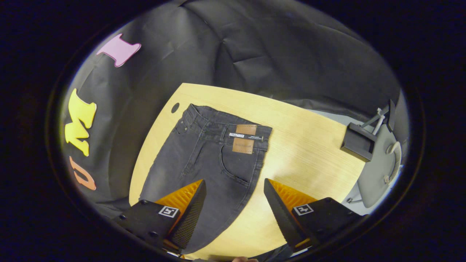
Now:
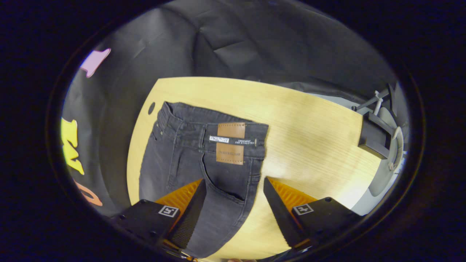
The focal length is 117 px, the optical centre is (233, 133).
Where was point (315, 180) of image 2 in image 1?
[303, 170]
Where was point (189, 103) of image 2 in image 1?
[214, 107]
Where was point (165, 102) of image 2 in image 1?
[191, 104]
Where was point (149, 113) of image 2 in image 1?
[172, 112]
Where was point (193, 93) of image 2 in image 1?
[217, 101]
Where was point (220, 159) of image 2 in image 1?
[235, 149]
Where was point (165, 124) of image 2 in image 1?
[191, 122]
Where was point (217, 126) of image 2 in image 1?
[236, 126]
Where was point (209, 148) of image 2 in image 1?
[228, 141]
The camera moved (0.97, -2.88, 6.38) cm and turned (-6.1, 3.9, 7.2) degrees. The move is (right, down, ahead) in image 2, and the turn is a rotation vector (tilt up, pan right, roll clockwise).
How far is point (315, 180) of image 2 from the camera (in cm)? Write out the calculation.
In image 1: (303, 170)
Lens distortion: too large to triangulate
Depth by eye ≈ 10.9 cm
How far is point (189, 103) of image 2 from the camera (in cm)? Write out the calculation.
In image 1: (214, 107)
Lens distortion: too large to triangulate
Depth by eye ≈ 23.7 cm
